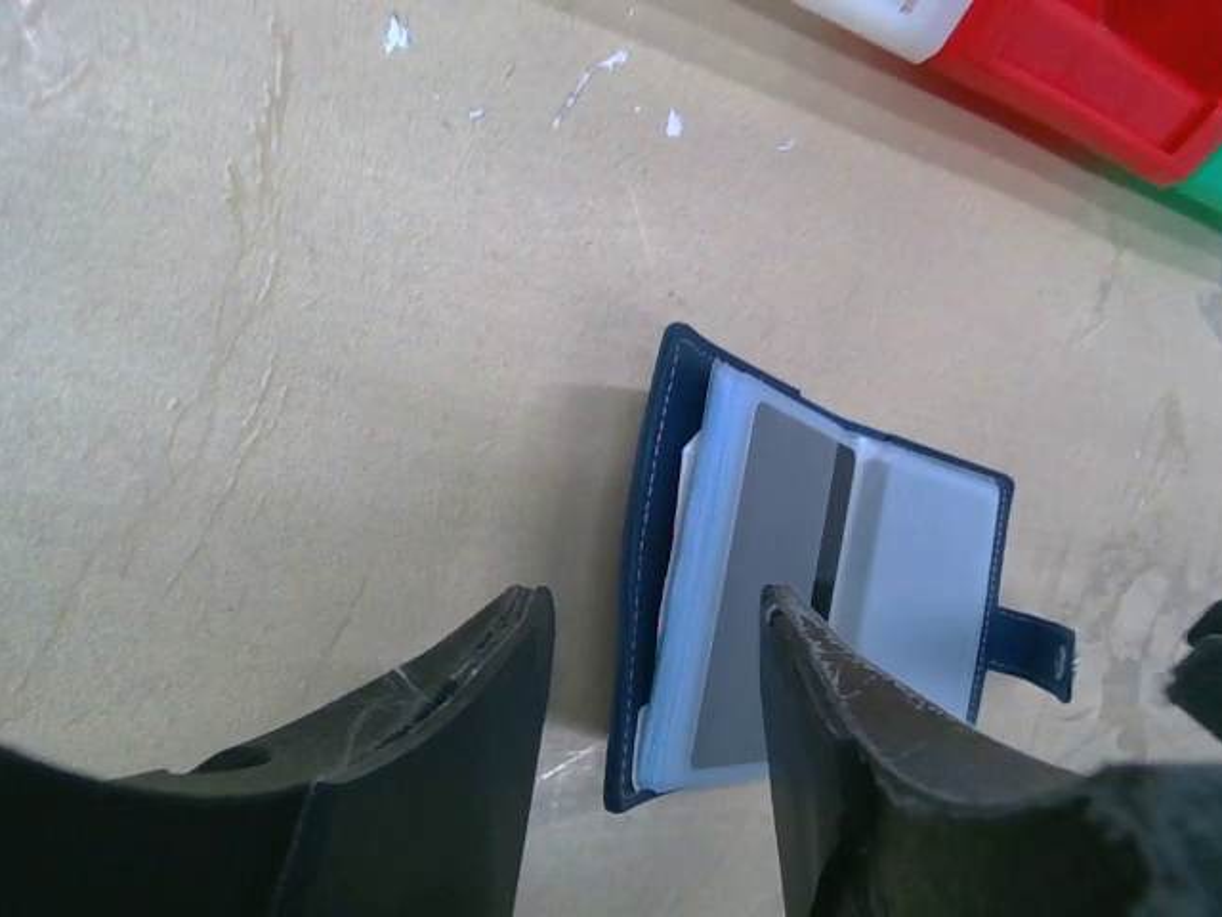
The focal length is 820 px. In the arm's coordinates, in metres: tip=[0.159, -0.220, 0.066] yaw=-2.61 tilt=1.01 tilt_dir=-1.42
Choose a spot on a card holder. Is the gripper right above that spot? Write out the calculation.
Card holder: pixel (1024, 644)
Where the gripper would land: (541, 584)
Offset right in the picture: about 0.157 m
Offset up in the picture: about -0.024 m
Picture right, in the arm's axes = (cos(yaw), sin(yaw)) = (cos(-2.61), sin(-2.61)) = (-0.862, -0.507)
Picture up, in the arm's axes = (-sin(yaw), cos(yaw)) = (0.507, -0.862)
Move = offset right * picture right + offset up * picture up = 0.157 * (-0.862, -0.507) + (-0.024) * (0.507, -0.862) = (-0.148, -0.059) m
Goal = tip + move = (0.159, -0.220) + (-0.148, -0.059) = (0.011, -0.279) m
Distance to move = sqrt((-0.148)^2 + (-0.059)^2) = 0.159 m
Lined up (within 0.02 m)? 0.159 >= 0.02, so no
